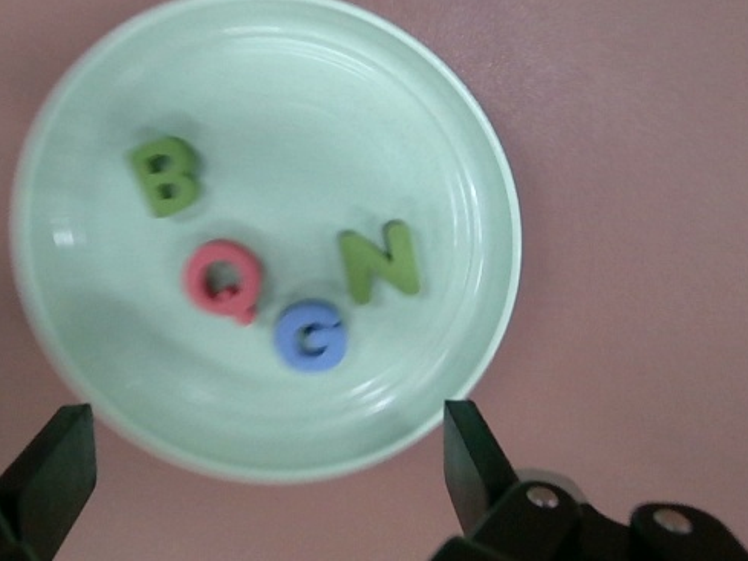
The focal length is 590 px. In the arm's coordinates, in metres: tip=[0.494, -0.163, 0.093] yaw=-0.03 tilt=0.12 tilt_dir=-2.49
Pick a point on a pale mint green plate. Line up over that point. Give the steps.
Pale mint green plate: pixel (326, 124)
Going straight down, the gripper lands at: (300, 295)
Offset right in the image ≈ 0.012 m
Offset up in the image ≈ 0.072 m
Image right, in the arm's axes = (cos(yaw), sin(yaw)) = (cos(-0.03), sin(-0.03)) = (1.000, -0.030)
Image up, in the arm's axes = (-sin(yaw), cos(yaw)) = (0.030, 1.000)
Move = offset right · image right + offset up · image up = 0.012 · (1.000, -0.030) + 0.072 · (0.030, 1.000) = (0.014, 0.072) m
New position = tip + move = (0.494, -0.163) + (0.014, 0.072) = (0.508, -0.091) m
Length of the move = √(0.014² + 0.072²) = 0.073 m
Lined up before the move (within 0.02 m)? 0.073 ≥ 0.02, so no
